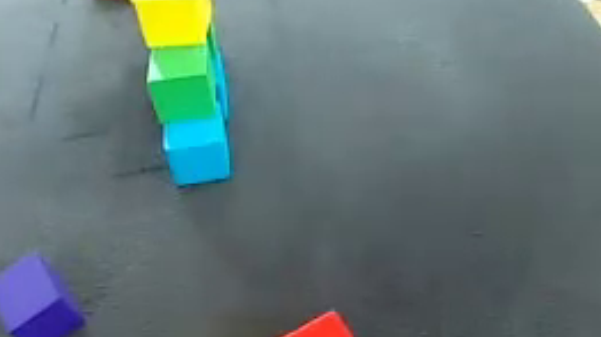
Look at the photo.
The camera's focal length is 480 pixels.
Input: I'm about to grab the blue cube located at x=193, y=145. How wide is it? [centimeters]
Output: 3.2 cm
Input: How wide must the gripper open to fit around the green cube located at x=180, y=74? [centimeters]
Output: 3.2 cm
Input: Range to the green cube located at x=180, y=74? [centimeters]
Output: 22.0 cm
